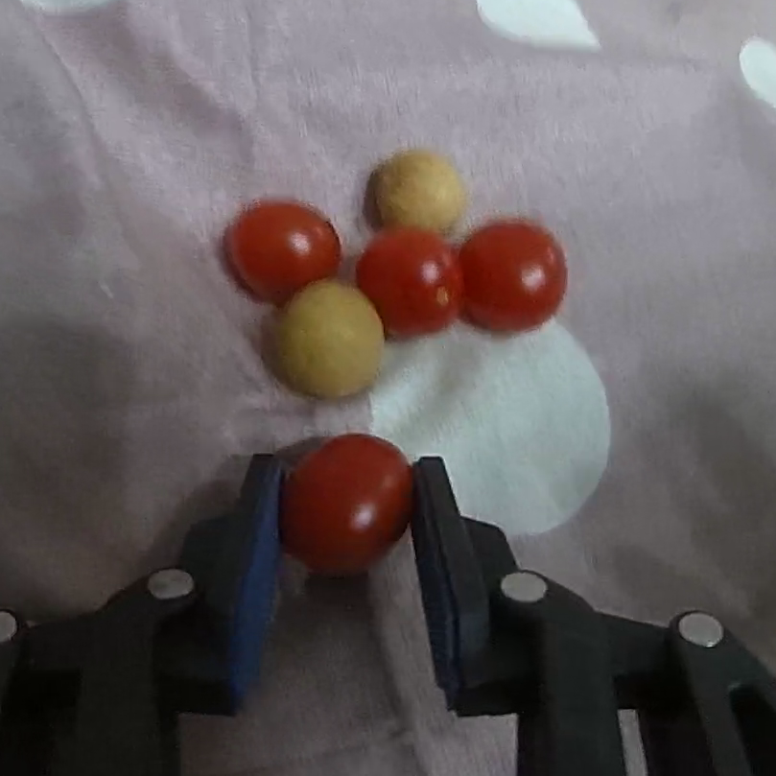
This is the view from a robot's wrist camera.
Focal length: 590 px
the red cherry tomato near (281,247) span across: 2.8 cm
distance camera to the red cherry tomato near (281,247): 14.7 cm
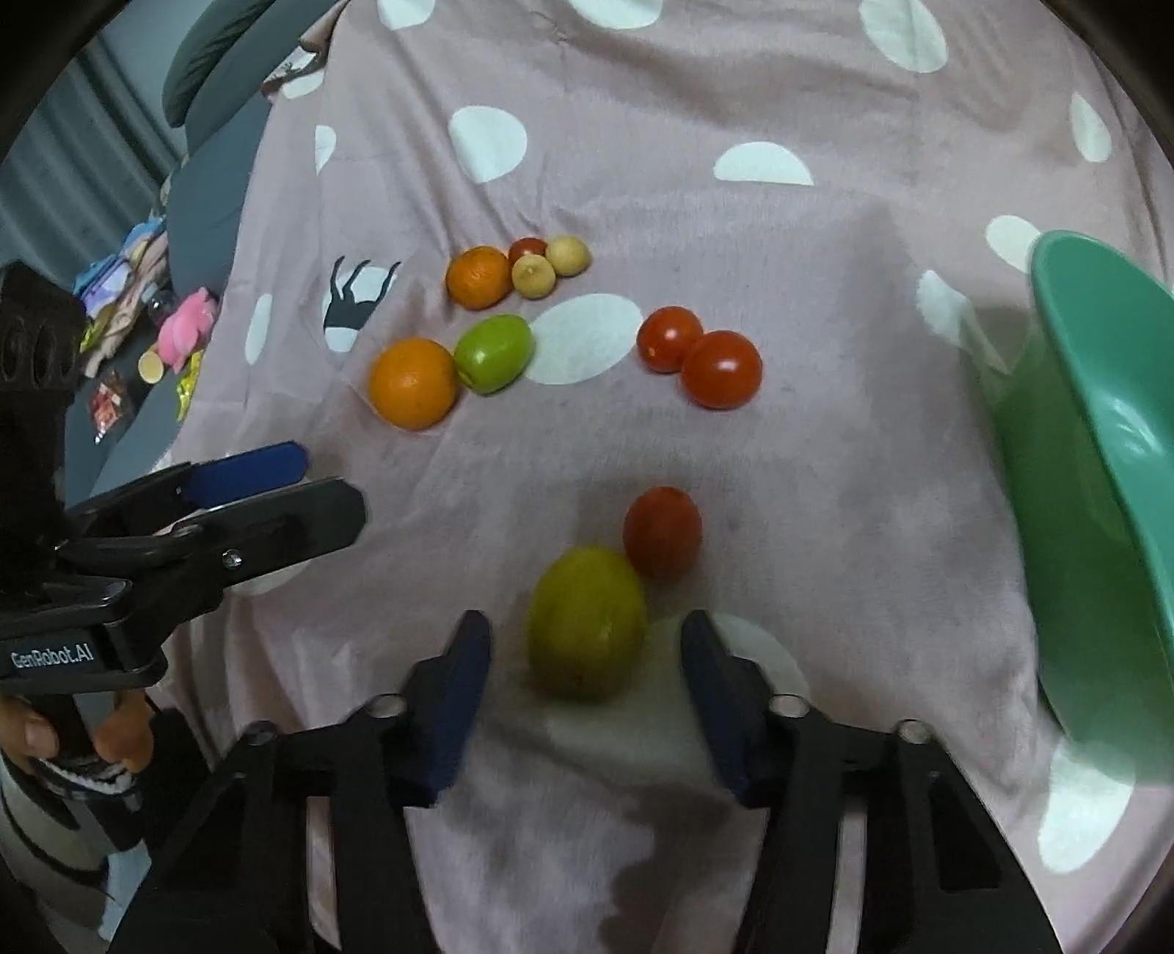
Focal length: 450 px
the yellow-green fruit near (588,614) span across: 3.2 cm
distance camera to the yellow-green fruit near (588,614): 11.3 cm
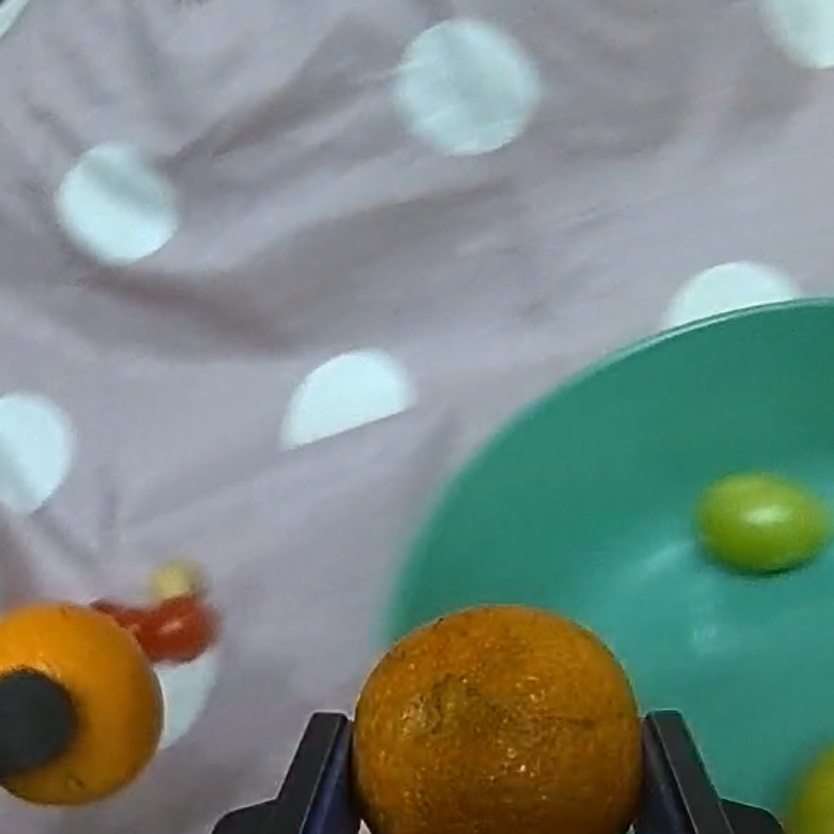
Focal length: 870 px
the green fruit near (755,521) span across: 3.3 cm
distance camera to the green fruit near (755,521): 27.4 cm
